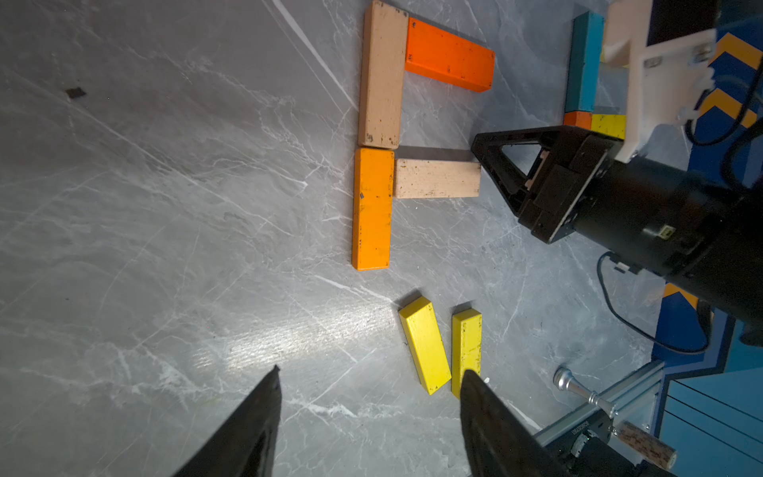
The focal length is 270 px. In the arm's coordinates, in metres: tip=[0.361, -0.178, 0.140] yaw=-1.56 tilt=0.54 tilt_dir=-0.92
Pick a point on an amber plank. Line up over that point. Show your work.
Amber plank: pixel (371, 206)
Where the gripper would land: (303, 281)
Offset right in the image ≈ 0.050 m
Offset up in the image ≈ 0.053 m
Image right, in the arm's axes = (cos(yaw), sin(yaw)) = (cos(-1.56), sin(-1.56)) = (0.011, -1.000)
Image up, in the arm's axes = (-sin(yaw), cos(yaw)) = (1.000, 0.011)
Move = offset right × image right + offset up × image up = 0.050 × (0.011, -1.000) + 0.053 × (1.000, 0.011) = (0.054, -0.049) m
New position = tip + move = (0.361, -0.178) + (0.054, -0.049) = (0.415, -0.227) m
Length of the move = √(0.054² + (-0.049)²) = 0.073 m
Lined up before moving (within 0.02 m)? 0.073 ≥ 0.02, so no
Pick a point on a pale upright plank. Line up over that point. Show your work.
Pale upright plank: pixel (382, 74)
Where the gripper would land: (303, 281)
Offset right in the image ≈ 0.058 m
Offset up in the image ≈ 0.140 m
Image right, in the arm's axes = (cos(yaw), sin(yaw)) = (cos(-1.56), sin(-1.56)) = (0.011, -1.000)
Image up, in the arm's axes = (-sin(yaw), cos(yaw)) = (1.000, 0.011)
Move = offset right × image right + offset up × image up = 0.058 × (0.011, -1.000) + 0.140 × (1.000, 0.011) = (0.141, -0.056) m
New position = tip + move = (0.361, -0.178) + (0.141, -0.056) = (0.502, -0.234) m
Length of the move = √(0.141² + (-0.056)²) = 0.152 m
Lined up before moving (within 0.02 m)? 0.152 ≥ 0.02, so no
